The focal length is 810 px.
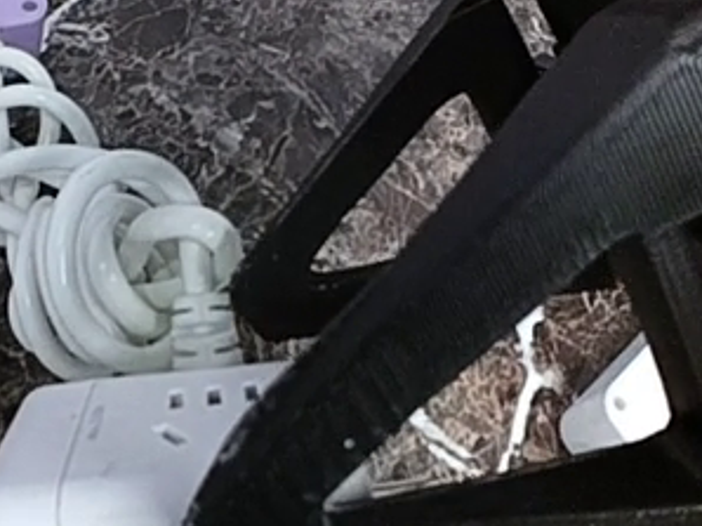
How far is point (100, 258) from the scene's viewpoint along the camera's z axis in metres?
0.167

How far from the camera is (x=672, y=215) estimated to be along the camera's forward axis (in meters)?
0.067

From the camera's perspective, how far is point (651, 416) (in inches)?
11.71

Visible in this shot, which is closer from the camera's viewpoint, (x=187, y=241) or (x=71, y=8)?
(x=187, y=241)

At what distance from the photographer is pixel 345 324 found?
82 millimetres

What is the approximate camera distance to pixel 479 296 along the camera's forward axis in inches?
2.85

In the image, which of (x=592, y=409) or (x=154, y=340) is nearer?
(x=154, y=340)

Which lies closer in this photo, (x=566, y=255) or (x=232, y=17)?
(x=566, y=255)

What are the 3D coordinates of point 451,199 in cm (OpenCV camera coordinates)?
(0.9, -0.6, 7.6)

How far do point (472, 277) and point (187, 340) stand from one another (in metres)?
0.096

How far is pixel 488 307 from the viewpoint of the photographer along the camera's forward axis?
0.073 meters

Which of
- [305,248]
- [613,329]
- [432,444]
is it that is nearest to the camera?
[305,248]

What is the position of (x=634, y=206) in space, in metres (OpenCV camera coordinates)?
(0.025, -0.005, 0.067)

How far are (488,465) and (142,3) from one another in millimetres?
226

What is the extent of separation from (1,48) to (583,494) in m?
0.217

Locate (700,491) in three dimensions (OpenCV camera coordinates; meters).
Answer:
(0.040, 0.025, 0.083)

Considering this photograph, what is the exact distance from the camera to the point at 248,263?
0.527 ft

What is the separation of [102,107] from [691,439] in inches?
9.80

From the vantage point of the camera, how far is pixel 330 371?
8.0 centimetres

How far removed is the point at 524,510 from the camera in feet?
0.289

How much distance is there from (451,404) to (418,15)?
0.191 meters

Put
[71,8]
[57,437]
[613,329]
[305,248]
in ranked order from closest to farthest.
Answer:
1. [57,437]
2. [305,248]
3. [71,8]
4. [613,329]
